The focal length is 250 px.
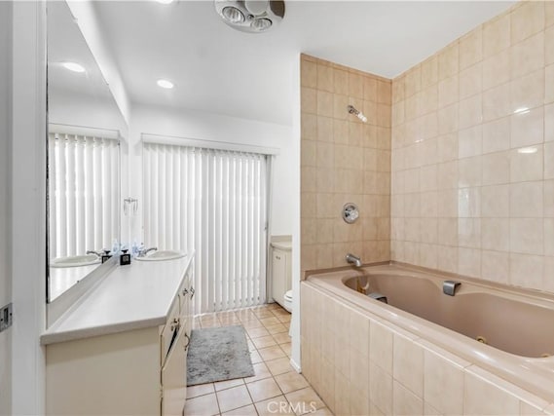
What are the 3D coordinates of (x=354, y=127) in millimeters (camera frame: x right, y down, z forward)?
(670, -688, 2111)

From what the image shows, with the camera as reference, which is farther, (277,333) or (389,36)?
(277,333)

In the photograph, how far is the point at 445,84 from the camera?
181 centimetres

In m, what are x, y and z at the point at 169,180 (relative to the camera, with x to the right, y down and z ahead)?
(-1.20, -0.31, 2.90)

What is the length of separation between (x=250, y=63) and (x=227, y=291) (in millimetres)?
2476

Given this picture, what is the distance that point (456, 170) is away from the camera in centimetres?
173

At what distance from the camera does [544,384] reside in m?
0.66

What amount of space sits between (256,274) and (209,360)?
1.31 metres

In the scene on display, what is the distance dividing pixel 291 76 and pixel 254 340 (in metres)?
2.43

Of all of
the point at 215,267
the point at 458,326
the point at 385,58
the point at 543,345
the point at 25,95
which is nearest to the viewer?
the point at 25,95

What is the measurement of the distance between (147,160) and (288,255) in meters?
1.91

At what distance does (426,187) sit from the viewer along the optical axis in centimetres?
195

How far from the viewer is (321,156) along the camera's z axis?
77.9 inches

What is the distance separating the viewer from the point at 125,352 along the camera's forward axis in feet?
3.14

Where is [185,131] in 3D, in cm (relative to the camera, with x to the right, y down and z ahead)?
(-103, -88, 292)

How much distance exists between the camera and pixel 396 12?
1.47 metres

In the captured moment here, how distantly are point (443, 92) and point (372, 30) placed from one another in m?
0.71

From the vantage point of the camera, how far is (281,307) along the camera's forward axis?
3.17 meters

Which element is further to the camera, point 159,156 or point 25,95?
point 159,156

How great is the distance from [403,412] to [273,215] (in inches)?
101

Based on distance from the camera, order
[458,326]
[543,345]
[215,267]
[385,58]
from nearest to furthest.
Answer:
[543,345], [458,326], [385,58], [215,267]

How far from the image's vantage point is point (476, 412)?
75 centimetres

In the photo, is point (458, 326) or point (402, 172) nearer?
point (458, 326)
